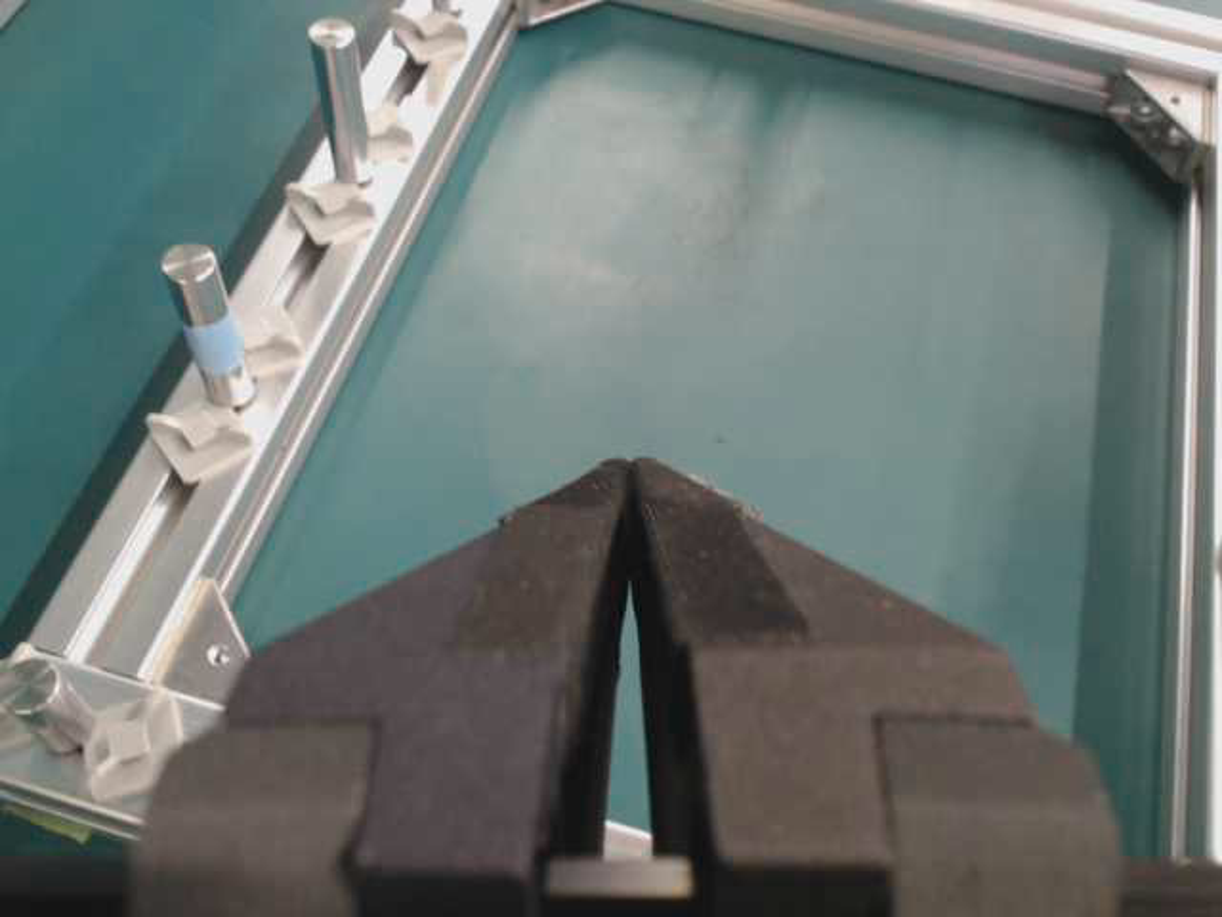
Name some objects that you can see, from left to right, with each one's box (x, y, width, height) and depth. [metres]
aluminum frame: [0, 0, 1222, 860]; 0.290 m
metal cylinder: [0, 659, 94, 96]; 0.251 m
metal cylinder: [162, 245, 94, 162]; 0.271 m
metal cylinder: [309, 17, 63, 166]; 0.318 m

